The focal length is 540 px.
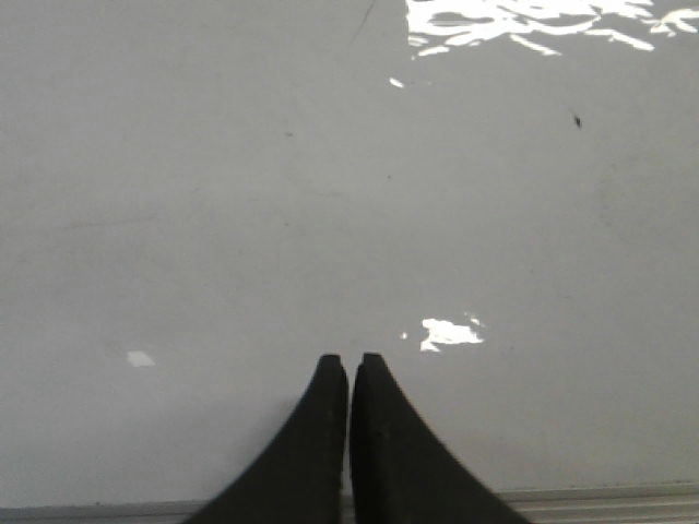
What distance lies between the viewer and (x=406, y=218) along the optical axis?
14.8 centimetres

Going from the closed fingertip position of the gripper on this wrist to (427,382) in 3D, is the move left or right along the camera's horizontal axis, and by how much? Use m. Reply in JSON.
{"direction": "right", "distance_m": 0.021}

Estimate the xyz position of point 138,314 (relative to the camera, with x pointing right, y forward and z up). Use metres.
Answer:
(-0.059, 0.150, -0.021)

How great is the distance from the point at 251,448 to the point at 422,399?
1.87 inches

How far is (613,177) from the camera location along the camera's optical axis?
145 mm

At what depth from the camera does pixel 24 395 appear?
0.15 meters

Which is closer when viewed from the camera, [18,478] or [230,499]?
[230,499]

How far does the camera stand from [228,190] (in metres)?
0.15

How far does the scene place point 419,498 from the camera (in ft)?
0.22

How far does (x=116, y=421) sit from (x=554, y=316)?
0.12m

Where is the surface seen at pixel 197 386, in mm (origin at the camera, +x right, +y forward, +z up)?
(-42, 147, -40)

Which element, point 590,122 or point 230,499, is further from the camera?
point 590,122

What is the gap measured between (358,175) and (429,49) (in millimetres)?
41

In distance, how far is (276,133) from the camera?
0.499 feet

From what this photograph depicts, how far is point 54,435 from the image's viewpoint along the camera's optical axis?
14.7 cm

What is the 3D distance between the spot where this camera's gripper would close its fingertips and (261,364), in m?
0.04

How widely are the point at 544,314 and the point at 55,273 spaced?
0.13m

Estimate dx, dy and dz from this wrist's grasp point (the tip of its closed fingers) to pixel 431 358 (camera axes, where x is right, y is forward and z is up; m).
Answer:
(0.022, 0.028, 0.001)

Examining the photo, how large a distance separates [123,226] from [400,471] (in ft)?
0.37

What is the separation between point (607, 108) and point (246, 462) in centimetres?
13.6

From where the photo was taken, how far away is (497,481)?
14.0 cm

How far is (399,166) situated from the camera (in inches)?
5.87

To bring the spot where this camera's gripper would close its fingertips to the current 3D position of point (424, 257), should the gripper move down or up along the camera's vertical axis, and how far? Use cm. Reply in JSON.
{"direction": "up", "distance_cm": 2.8}

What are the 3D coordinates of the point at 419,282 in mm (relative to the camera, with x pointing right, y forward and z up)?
(19, 146, -11)
